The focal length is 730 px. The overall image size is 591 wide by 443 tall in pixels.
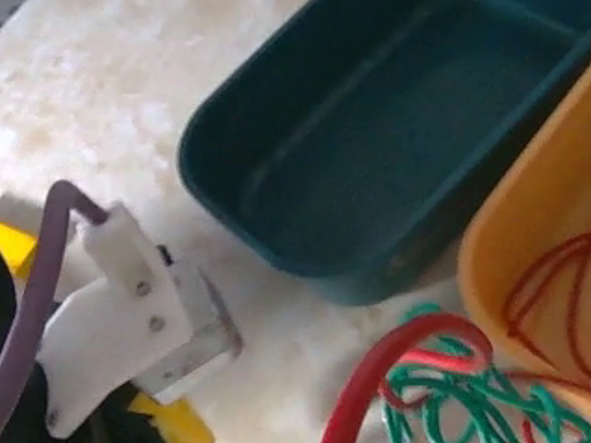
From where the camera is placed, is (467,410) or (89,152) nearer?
(467,410)

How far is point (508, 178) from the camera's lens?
0.336 m

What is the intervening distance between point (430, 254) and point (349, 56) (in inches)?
6.38

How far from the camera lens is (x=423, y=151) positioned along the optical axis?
0.440 metres

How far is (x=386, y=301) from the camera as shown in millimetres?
399

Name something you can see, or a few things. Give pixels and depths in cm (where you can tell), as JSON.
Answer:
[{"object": "red cable", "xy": [334, 442]}, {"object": "teal bin", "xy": [441, 91], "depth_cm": 45.9}]

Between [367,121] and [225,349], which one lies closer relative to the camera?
[225,349]

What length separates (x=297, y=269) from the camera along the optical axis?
0.354 metres

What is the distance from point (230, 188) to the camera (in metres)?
0.458

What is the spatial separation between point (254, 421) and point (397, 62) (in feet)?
0.818

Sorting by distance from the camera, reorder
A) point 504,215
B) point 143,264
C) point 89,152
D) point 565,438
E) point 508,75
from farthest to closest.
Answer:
point 89,152
point 508,75
point 504,215
point 565,438
point 143,264

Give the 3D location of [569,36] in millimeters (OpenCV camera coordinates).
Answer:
(163, -110, 436)

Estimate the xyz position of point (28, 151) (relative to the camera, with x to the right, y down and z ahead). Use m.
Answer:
(-0.213, -0.056, 0.583)

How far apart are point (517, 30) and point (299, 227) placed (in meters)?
0.185

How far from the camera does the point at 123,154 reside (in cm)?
54.0

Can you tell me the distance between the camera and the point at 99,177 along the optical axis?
536 mm

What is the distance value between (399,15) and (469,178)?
0.583ft

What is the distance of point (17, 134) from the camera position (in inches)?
23.61
